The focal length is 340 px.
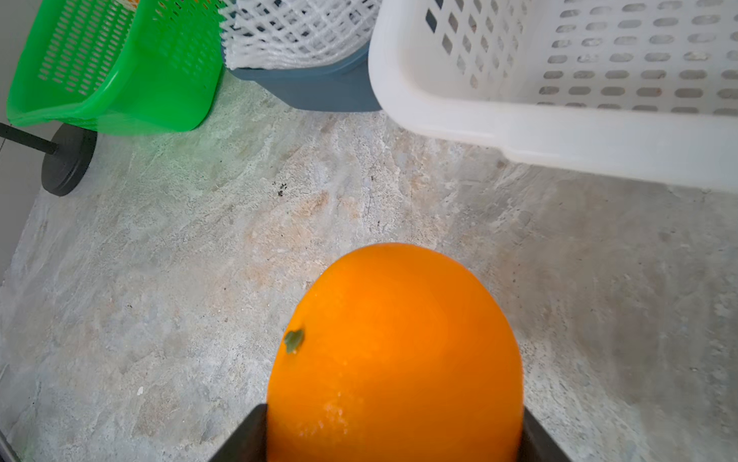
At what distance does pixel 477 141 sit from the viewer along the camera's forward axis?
0.11 meters

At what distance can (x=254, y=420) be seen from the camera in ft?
0.28

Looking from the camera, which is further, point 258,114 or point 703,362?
point 258,114

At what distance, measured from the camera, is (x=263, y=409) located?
93 millimetres

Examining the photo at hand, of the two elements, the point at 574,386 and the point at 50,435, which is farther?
the point at 50,435

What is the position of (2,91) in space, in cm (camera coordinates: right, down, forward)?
(-57.7, -20.7, 56.0)

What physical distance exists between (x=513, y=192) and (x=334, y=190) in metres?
0.13

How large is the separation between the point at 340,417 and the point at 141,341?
13.93 inches

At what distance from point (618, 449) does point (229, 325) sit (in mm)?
270

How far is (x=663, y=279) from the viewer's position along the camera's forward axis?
15.6 cm

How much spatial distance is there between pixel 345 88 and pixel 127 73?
0.642 ft

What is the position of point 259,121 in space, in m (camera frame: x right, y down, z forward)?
(-0.106, -0.099, 0.335)

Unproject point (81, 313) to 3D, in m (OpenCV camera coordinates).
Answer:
(-0.336, 0.089, 0.416)

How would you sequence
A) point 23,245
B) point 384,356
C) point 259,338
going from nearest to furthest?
1. point 384,356
2. point 259,338
3. point 23,245

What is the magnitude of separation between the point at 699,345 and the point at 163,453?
37.3cm

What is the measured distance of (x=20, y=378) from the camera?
1.474ft

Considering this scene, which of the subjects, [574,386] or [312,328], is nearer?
[312,328]

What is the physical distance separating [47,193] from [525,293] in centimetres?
70.6

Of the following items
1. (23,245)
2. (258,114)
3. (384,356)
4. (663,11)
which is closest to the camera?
(384,356)

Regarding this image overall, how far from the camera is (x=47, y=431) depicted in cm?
38.9

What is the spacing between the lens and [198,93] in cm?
35.5

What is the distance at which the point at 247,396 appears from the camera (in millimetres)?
266

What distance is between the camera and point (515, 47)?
199 millimetres
